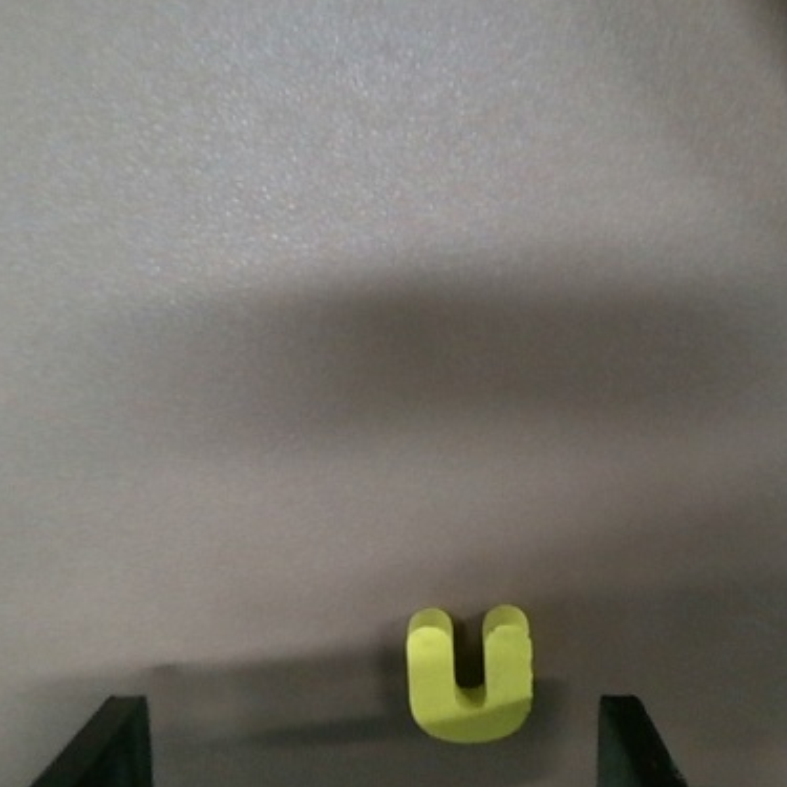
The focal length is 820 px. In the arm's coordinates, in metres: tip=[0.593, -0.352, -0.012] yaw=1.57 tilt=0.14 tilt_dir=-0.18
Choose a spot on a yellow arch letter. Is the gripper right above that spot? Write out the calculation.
Yellow arch letter: pixel (469, 716)
Where the gripper would land: (375, 717)
Offset right in the image: about 0.019 m
Offset up in the image: about 0.007 m
Image right, in the arm's axes = (cos(yaw), sin(yaw)) = (cos(1.57), sin(1.57)) = (0.001, 1.000)
Image up, in the arm's axes = (-sin(yaw), cos(yaw)) = (-1.000, 0.001)
Move = offset right * image right + offset up * image up = 0.019 * (0.001, 1.000) + 0.007 * (-1.000, 0.001) = (-0.007, 0.019) m
New position = tip + move = (0.593, -0.352) + (-0.007, 0.019) = (0.586, -0.333) m
Length of the move = sqrt((-0.007)^2 + 0.019^2) = 0.02025 m
Lined up (within 0.02 m)? 0.02025 >= 0.02, so no
